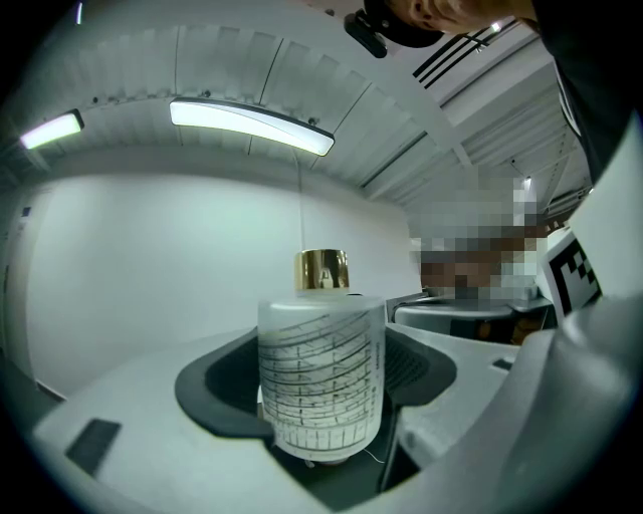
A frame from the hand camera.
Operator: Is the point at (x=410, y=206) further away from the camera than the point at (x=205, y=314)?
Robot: Yes
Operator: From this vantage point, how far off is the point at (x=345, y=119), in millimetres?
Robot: Its depth is about 1045 mm.
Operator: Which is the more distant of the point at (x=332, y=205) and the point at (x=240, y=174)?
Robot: the point at (x=332, y=205)
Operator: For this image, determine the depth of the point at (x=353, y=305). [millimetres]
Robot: Roughly 60 mm.
